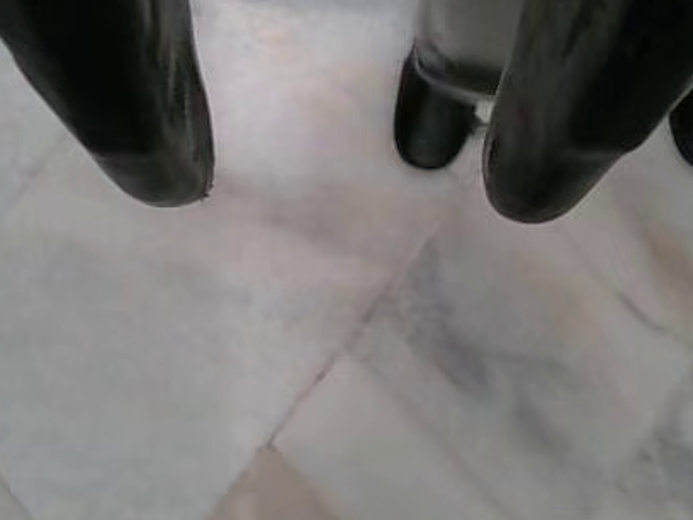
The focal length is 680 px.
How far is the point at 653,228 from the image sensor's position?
0.607 meters

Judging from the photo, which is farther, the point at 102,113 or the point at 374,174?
the point at 374,174

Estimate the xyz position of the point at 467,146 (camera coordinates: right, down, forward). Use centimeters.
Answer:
(10.7, -10.0, 60.2)

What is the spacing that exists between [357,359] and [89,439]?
0.251 meters

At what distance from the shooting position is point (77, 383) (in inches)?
23.64

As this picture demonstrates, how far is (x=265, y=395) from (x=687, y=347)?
38.2 centimetres

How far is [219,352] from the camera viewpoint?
601 millimetres

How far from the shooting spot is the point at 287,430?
60.3 centimetres

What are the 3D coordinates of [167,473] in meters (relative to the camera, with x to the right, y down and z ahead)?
(-0.161, 0.191, 0.602)

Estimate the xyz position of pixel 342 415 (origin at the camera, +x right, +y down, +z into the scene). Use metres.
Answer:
(-0.004, 0.139, 0.604)

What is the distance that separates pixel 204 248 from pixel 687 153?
0.437 metres

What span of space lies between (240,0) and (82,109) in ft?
1.868

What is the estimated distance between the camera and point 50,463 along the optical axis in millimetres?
600

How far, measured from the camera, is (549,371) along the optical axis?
0.609 metres

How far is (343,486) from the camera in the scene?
0.606 meters

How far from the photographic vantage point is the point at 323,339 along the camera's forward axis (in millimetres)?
602

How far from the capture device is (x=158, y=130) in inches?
2.92

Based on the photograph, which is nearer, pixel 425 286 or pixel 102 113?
pixel 102 113

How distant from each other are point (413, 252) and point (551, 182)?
20.15 inches

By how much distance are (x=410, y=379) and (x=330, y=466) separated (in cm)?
10.5

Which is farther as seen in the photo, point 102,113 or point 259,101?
point 259,101
